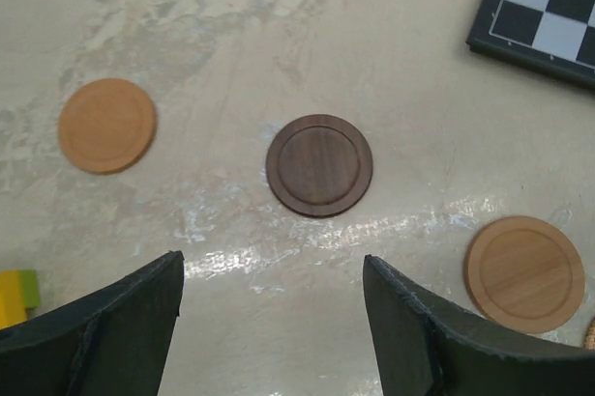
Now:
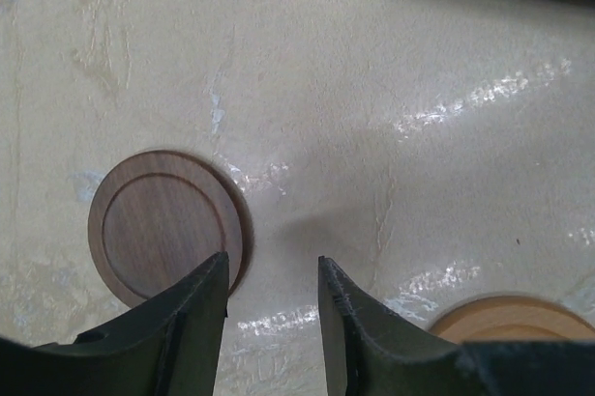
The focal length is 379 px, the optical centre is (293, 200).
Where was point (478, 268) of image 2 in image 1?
[502, 200]
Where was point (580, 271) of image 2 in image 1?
[555, 206]
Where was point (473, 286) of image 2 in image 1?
[499, 210]
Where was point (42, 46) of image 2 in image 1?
[257, 52]
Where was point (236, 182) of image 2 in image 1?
[367, 139]
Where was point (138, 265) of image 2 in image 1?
[296, 180]
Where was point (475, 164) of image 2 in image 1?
[500, 145]
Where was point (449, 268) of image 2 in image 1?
[486, 199]
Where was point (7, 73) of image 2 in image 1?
[229, 62]
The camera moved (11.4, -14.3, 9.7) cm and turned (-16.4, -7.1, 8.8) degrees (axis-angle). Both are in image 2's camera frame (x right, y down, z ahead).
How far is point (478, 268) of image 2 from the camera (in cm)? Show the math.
In image 1: (502, 200)
Lens distortion: small
Without the rotation = (502, 200) rotated by (16.4, 7.1, -8.8) degrees = (571, 42)
Shift in y = 42 − 268 = -226 px
Pixels from centre = 42 − 200 = -158 px
Depth = (focal length × move down − pixels from centre × move ahead) ÷ shift = (379 × (-14.3) − (-158) × 9.7) ÷ (-226) = (-5419.7 − (-1532.6)) ÷ (-226) = -3887.1 ÷ (-226) = 17.2 cm
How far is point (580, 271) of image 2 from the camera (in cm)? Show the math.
In image 1: (555, 206)
Lens distortion: small
Without the rotation = (555, 206) rotated by (16.4, 7.1, -8.8) degrees = (638, 38)
Shift in y = 38 − 271 = -233 px
Pixels from centre = 38 − 200 = -162 px
Depth = (focal length × move down − pixels from centre × move ahead) ÷ shift = (379 × (-14.3) − (-162) × 9.7) ÷ (-233) = (-5419.7 − (-1571.4)) ÷ (-233) = -3848.3 ÷ (-233) = 16.5 cm
